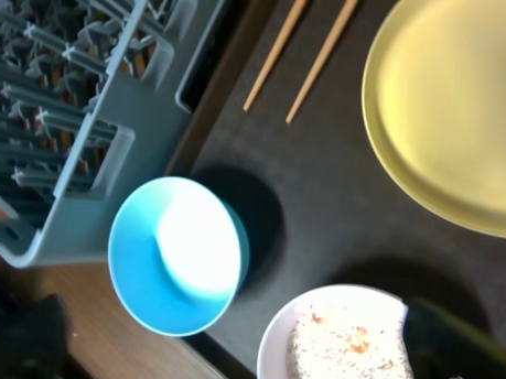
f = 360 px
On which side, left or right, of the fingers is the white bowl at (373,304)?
right

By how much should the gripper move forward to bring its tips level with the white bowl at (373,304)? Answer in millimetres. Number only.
110

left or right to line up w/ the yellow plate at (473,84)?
right

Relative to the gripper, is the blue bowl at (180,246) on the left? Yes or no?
Yes

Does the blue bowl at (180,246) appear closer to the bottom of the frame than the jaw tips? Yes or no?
No

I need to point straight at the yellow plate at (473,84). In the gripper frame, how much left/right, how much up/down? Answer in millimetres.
159 right / 42 up

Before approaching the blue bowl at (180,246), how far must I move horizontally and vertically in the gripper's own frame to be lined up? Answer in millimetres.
45 left / 101 down

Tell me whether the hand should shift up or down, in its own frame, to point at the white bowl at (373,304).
down

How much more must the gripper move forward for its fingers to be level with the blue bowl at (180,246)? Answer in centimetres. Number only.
19.9

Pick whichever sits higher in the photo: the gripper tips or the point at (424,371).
The gripper tips

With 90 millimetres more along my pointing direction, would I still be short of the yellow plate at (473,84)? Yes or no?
Yes

